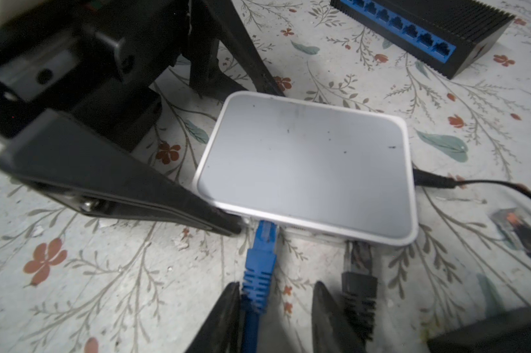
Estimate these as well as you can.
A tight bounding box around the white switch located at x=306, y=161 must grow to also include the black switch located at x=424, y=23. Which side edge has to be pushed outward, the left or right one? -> right
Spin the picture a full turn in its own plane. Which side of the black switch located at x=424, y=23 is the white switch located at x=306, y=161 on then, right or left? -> left
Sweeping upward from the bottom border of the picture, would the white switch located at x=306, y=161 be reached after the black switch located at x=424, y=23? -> no
